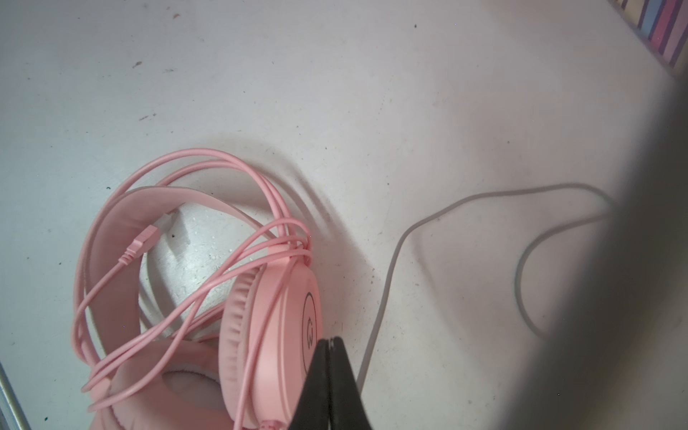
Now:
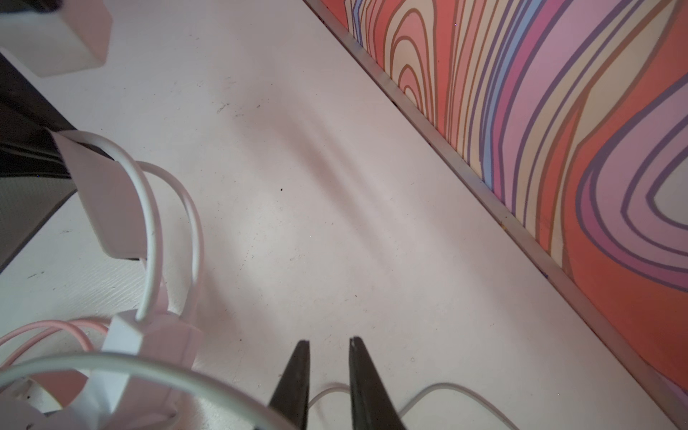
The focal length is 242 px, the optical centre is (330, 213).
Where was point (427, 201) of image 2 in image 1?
[586, 43]
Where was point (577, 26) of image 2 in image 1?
out of view
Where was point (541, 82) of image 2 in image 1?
out of view
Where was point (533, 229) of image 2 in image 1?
out of view
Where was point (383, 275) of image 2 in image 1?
[537, 121]
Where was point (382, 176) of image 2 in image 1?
[531, 12]
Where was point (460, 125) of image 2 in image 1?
out of view
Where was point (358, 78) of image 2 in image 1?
out of view
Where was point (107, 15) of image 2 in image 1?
moved
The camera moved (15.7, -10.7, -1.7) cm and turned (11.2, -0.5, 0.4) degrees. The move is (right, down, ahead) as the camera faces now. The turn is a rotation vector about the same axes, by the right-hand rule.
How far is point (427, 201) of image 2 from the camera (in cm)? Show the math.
Match in image 1: (586, 43)
Lens distortion: small, but non-square pixels can throw off triangulation
Depth by eye ≈ 30.5 cm
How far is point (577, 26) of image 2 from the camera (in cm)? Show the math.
Match in image 1: out of view, so can't triangulate
Depth by eye ≈ 19.1 cm
